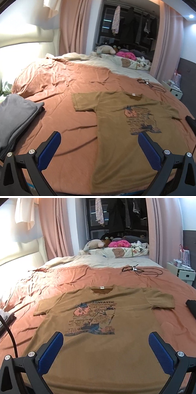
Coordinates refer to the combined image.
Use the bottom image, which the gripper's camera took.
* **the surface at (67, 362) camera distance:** 23.2 centimeters
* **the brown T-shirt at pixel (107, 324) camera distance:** 35.8 centimeters
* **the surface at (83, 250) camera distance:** 163.2 centimeters
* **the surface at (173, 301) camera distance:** 42.6 centimeters
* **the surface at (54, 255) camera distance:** 170.1 centimeters
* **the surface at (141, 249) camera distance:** 150.9 centimeters
